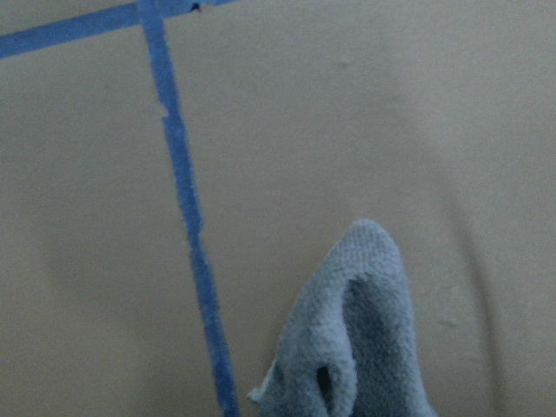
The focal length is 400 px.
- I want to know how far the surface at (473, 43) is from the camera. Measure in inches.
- 7 inches
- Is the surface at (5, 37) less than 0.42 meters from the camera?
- yes
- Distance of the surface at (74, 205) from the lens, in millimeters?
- 188 millimeters
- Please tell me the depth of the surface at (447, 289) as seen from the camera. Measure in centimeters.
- 18 centimeters
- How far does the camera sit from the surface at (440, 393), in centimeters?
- 18 centimeters
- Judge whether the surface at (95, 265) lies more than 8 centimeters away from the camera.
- yes
